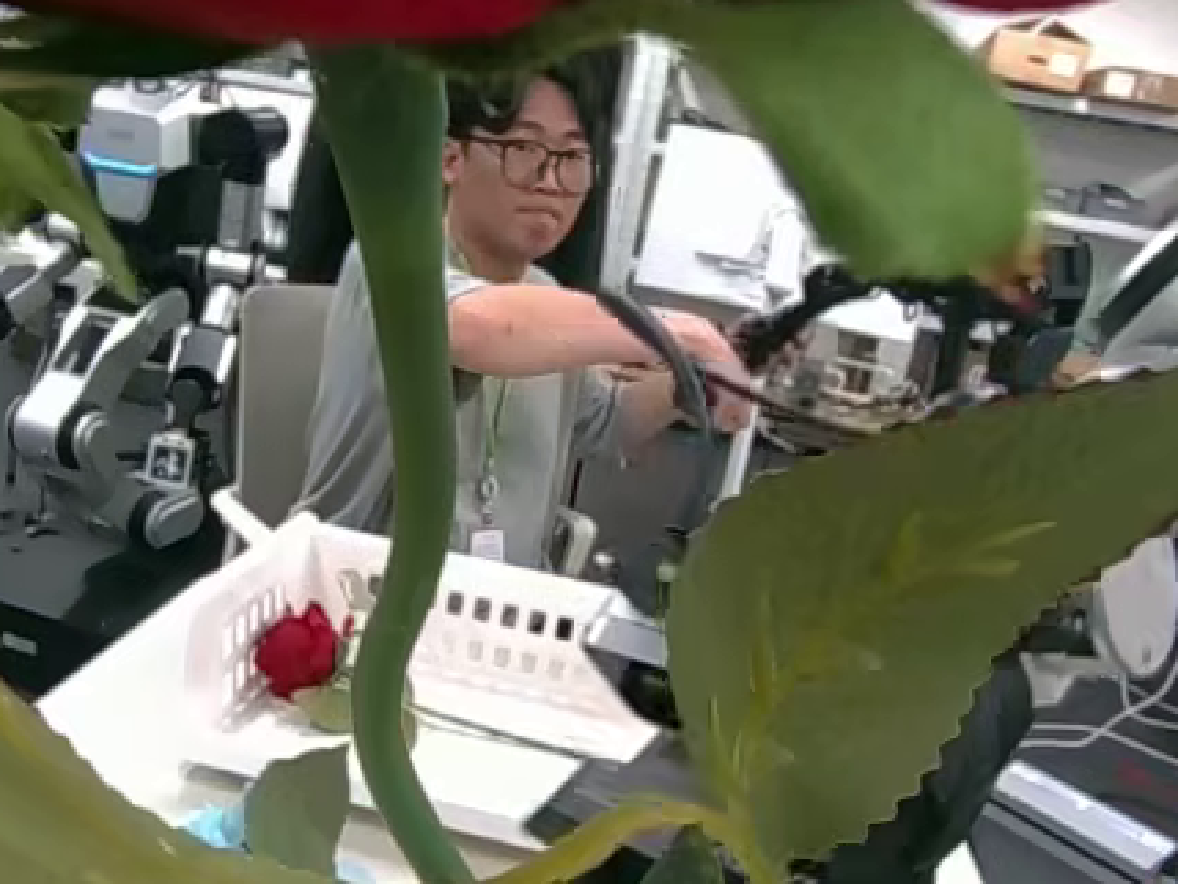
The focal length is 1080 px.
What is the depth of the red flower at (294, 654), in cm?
84.6
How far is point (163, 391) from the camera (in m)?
2.25
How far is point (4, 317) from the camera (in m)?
2.18
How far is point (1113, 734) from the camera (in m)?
2.93
